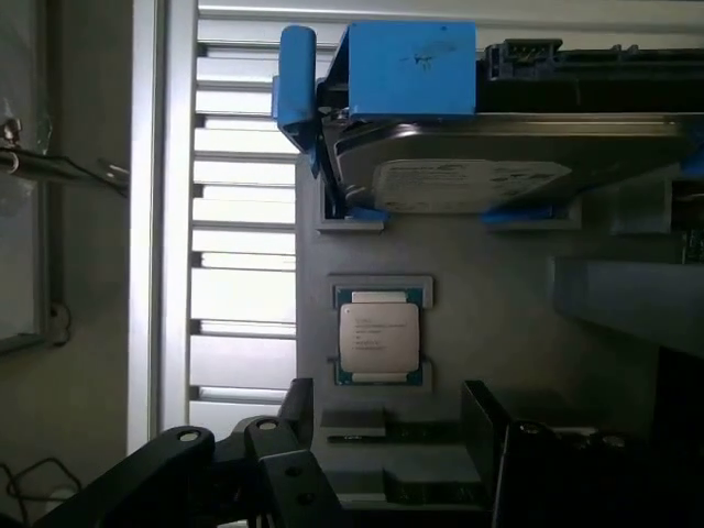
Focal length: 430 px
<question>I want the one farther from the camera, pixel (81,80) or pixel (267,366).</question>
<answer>pixel (81,80)</answer>
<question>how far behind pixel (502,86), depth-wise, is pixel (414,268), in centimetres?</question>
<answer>14.9</answer>
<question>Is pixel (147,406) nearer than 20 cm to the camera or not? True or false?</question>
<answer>false</answer>
